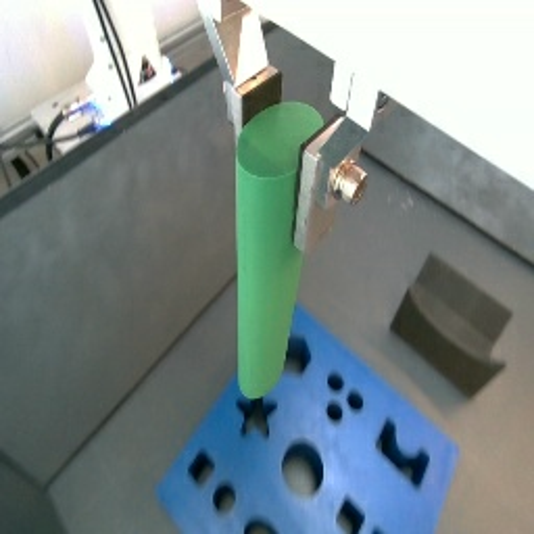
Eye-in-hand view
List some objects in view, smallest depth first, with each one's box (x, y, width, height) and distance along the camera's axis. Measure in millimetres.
- blue shape sorting board: [159, 307, 298, 227]; 346 mm
- gray curved block: [392, 254, 119, 142]; 467 mm

